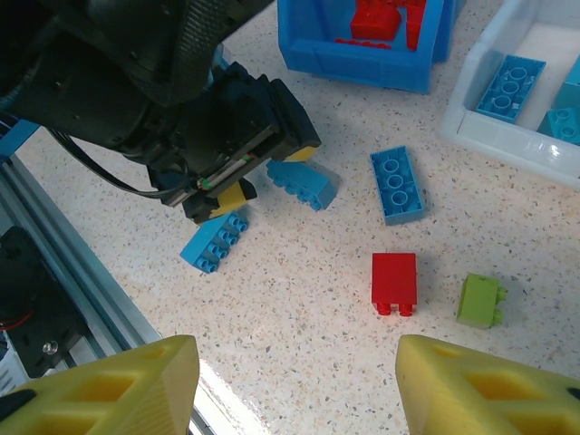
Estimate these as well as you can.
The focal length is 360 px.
If the green lego near column 480, row 299 slid straight away from the gripper, which way would it move across this image, right or left?
right
Sweeping a ruler's edge bottom-to-top across the picture, which object does it meet first, the red lego near column 394, row 283 or the blue lego near column 397, row 184?
the red lego
Mirror this picture across its horizontal midline: is the red lego near column 394, row 283 now left or right of centre?
right
